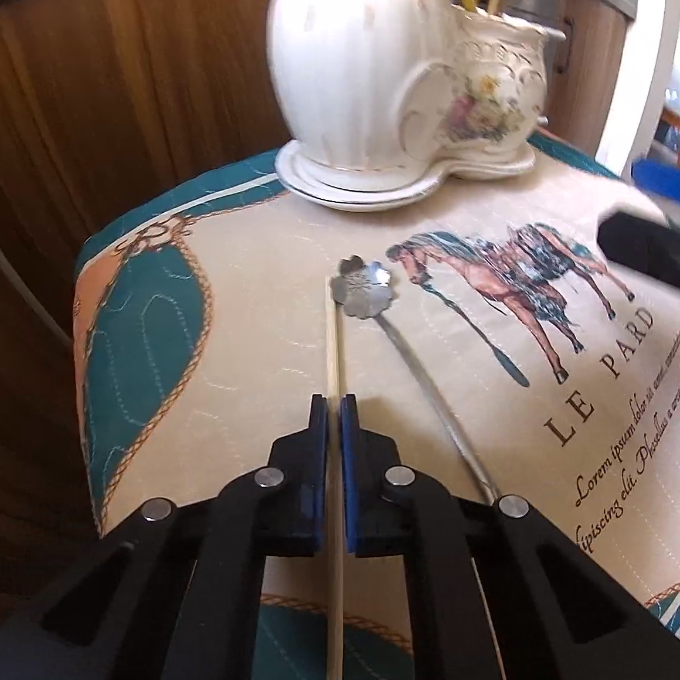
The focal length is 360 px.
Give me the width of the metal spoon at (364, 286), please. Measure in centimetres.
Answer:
2.8 cm
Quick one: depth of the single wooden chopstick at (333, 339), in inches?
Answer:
5.8 in
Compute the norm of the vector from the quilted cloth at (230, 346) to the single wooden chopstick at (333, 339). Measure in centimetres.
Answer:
4.3 cm
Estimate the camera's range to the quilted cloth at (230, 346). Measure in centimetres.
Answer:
14.8 cm
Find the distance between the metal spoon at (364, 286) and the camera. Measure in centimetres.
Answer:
15.8 cm
